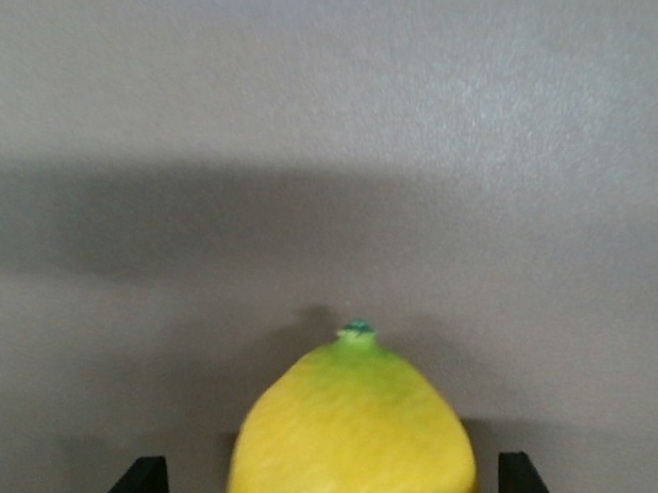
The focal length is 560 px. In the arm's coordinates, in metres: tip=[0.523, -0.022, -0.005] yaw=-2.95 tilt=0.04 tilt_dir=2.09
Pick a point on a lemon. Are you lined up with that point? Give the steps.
Lemon: at (352, 486)
Where the gripper would land: (334, 461)
Gap right in the picture ≈ 0.007 m
Gap up in the picture ≈ 0.023 m (measured in the arm's xy plane; from this camera angle, the point appears below the landing spot)
Picture right, in the arm's axes = (cos(yaw), sin(yaw)) = (cos(-2.95), sin(-2.95)) = (-0.982, -0.190)
Picture up, in the arm's axes = (-sin(yaw), cos(yaw)) = (0.190, -0.982)
Move = gap right × picture right + gap up × picture up = 0.007 × (-0.982, -0.190) + 0.023 × (0.190, -0.982) = (-0.003, -0.024) m
Goal = tip + move = (0.523, -0.022) + (-0.003, -0.024) = (0.520, -0.046) m
Distance to move = √((-0.003)² + (-0.024)²) = 0.024 m
Lined up (within 0.02 m)? 0.024 ≥ 0.02, so no
